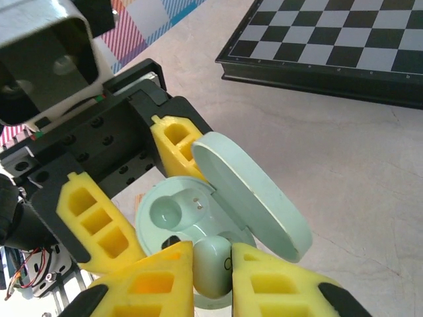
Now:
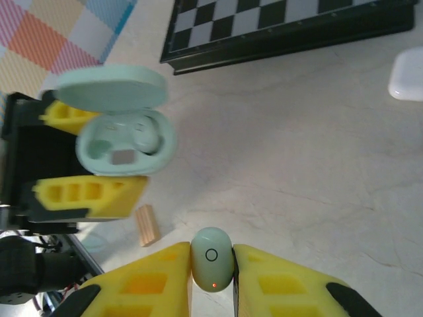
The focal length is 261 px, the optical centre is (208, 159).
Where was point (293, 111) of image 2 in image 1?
[336, 152]
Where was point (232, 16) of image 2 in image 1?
[304, 45]
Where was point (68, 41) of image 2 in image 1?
[125, 10]
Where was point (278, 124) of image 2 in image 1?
[318, 159]
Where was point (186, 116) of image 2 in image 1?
[222, 121]
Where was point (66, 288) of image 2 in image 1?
[32, 250]
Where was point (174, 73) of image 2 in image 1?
[223, 77]
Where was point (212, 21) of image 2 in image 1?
[281, 42]
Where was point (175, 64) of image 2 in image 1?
[228, 68]
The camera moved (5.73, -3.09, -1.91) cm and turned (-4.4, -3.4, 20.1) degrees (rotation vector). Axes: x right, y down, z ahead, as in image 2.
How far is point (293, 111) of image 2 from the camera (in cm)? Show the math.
In image 1: (336, 152)
Lens distortion: small
With the camera's turn undone = (336, 152) rotated by (4.4, 3.4, -20.1) degrees = (343, 83)
Parallax in x = 343 - 293 = 50 px
Pixels from centre = 343 - 208 = 135 px
Depth = (focal length × move right - pixels from centre × move ahead) / parallax = (261 × 5.73 - 135 × (-1.91)) / 50 = (1495.53 - (-257.85)) / 50 = 1753.38 / 50 = 35.1 cm
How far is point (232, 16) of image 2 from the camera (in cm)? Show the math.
In image 1: (304, 45)
Lens distortion: small
With the camera's turn undone = (304, 45) rotated by (4.4, 3.4, -20.1) degrees = (274, -13)
Parallax in x = 274 - 232 = 42 px
Pixels from centre = 274 - 208 = 66 px
Depth = (focal length × move right - pixels from centre × move ahead) / parallax = (261 × 5.73 - 66 × (-1.91)) / 42 = (1495.53 - (-126.06)) / 42 = 1621.59 / 42 = 38.6 cm
